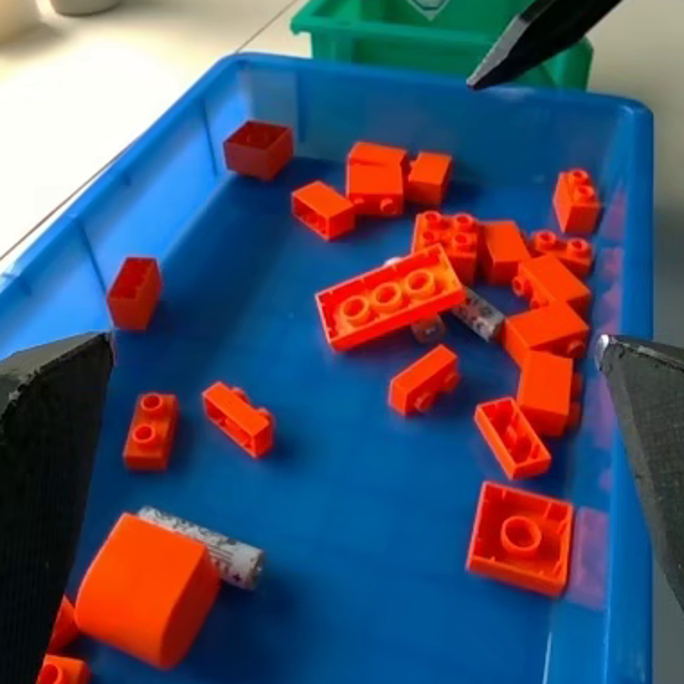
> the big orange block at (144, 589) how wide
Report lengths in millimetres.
38 mm.
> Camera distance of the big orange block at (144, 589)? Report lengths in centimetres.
20.0 cm.
